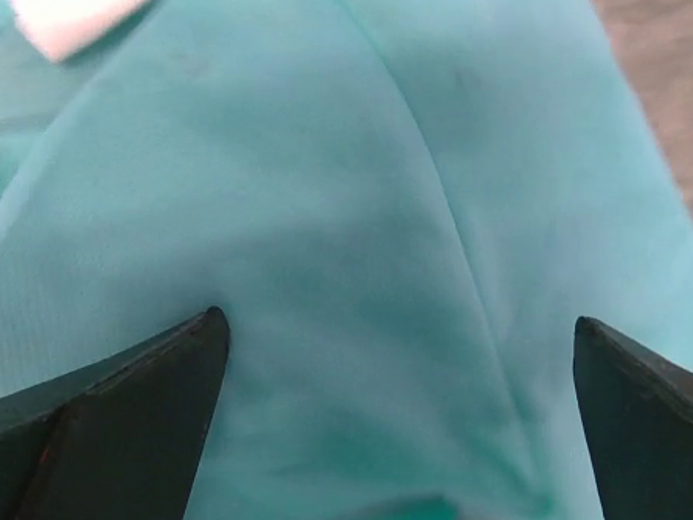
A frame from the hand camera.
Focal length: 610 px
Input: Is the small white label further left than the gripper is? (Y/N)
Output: Y
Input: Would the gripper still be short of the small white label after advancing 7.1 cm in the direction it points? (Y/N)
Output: N
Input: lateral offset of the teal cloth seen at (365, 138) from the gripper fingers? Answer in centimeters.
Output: left by 0.9
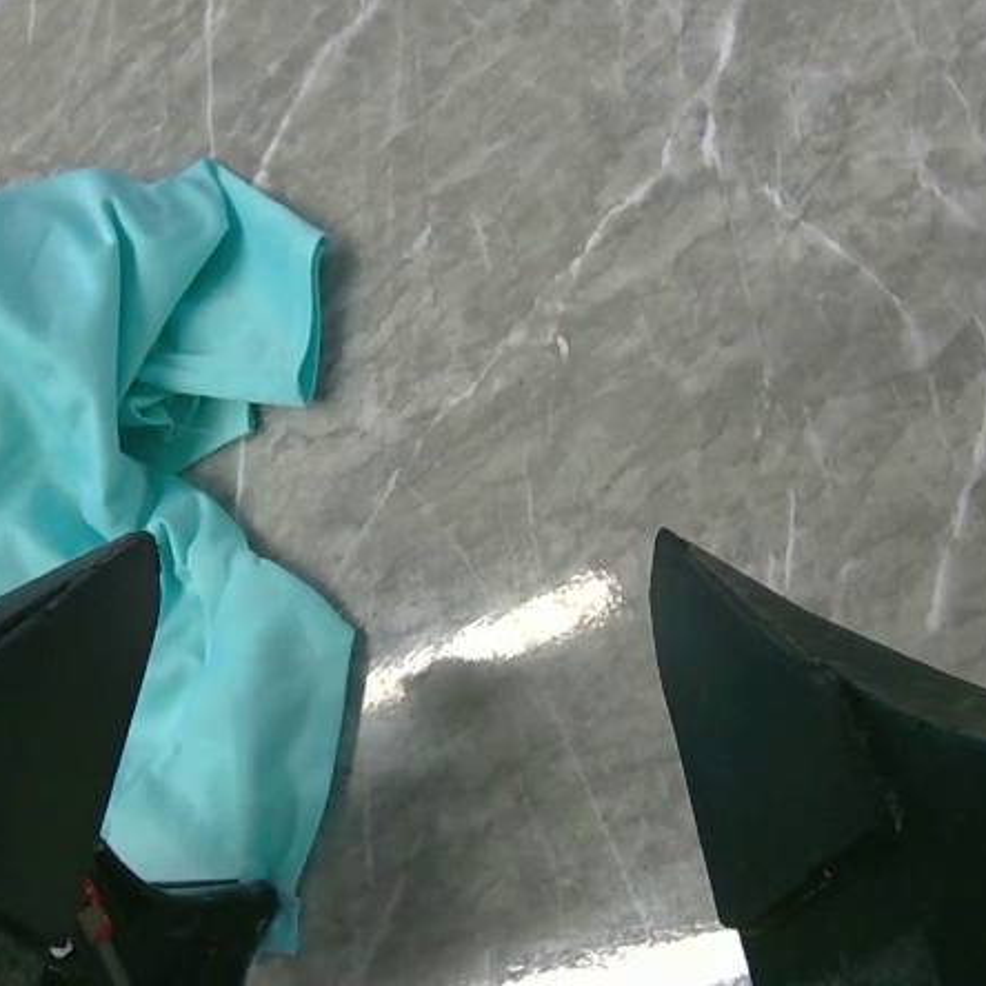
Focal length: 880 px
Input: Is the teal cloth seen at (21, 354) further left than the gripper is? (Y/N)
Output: Y
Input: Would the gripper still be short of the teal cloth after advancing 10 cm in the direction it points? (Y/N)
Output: Y
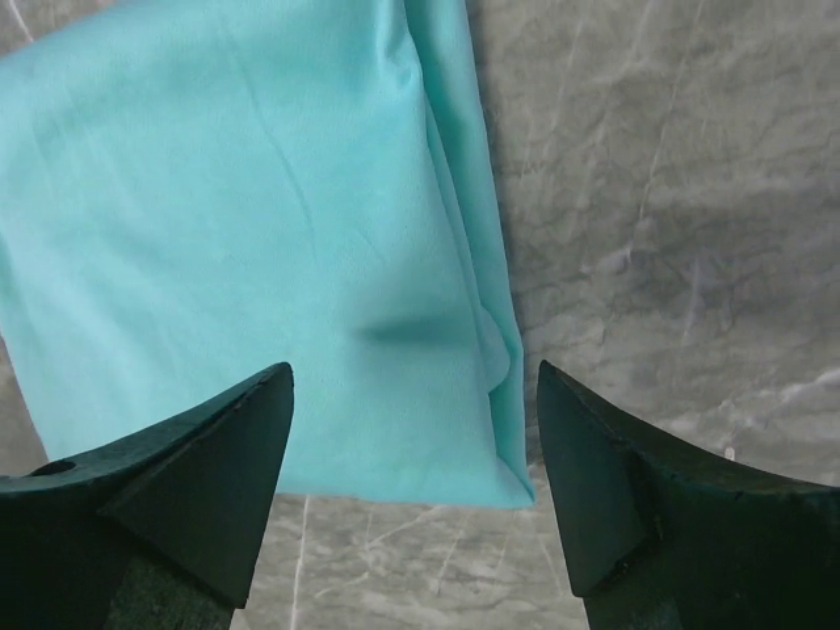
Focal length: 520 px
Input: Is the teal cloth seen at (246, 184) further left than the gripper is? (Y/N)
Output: Y
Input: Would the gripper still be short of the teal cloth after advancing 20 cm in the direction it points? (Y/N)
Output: N
